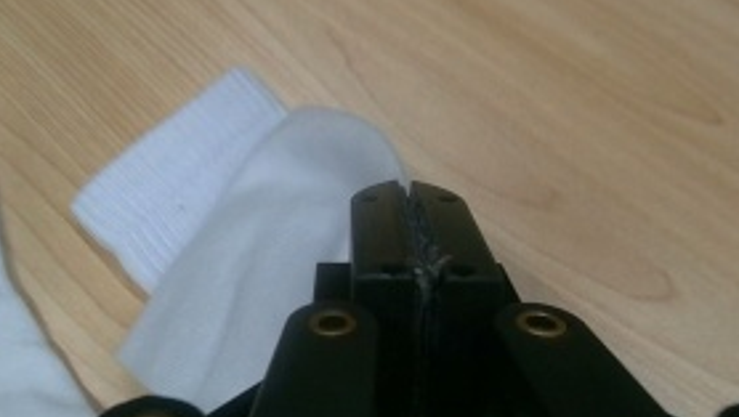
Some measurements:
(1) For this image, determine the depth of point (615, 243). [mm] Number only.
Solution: 179
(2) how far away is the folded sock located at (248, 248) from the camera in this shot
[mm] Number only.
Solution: 166
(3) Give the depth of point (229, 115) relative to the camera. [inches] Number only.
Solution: 7.1
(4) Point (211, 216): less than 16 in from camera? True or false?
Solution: True.
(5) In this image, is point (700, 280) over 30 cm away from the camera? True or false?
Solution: False.
